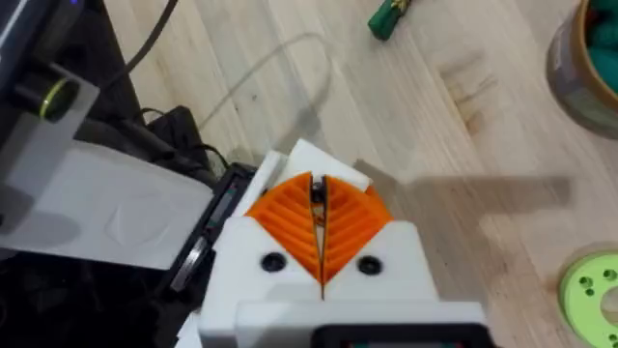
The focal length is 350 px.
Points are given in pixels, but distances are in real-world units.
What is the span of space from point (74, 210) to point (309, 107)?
0.924ft

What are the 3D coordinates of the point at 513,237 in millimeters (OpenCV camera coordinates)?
(193, 66, 340)

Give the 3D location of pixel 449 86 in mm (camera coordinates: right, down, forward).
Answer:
(140, -85, 364)

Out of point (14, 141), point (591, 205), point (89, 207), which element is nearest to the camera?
point (14, 141)

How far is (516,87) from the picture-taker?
13.58 inches

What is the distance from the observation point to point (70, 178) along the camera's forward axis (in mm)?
159

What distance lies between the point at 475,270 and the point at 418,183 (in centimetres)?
10.1

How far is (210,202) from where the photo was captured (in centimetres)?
21.0

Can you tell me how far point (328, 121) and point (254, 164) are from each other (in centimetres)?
10.4

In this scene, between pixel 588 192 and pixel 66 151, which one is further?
pixel 588 192

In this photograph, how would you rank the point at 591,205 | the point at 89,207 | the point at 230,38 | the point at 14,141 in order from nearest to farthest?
the point at 14,141, the point at 89,207, the point at 591,205, the point at 230,38

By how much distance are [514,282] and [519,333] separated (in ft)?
0.15

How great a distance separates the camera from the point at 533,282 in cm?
33.4

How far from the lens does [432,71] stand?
0.37m

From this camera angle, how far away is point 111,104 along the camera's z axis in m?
0.49

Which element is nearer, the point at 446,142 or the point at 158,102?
the point at 446,142

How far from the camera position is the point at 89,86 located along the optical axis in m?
0.16

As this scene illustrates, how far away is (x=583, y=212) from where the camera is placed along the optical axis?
0.32 metres

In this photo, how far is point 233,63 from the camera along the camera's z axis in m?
0.44

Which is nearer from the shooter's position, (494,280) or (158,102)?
(494,280)

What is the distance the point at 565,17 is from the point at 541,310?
0.28 meters

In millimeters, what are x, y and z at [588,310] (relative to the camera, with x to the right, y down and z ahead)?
(237, 122, 303)

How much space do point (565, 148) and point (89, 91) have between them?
37.9cm
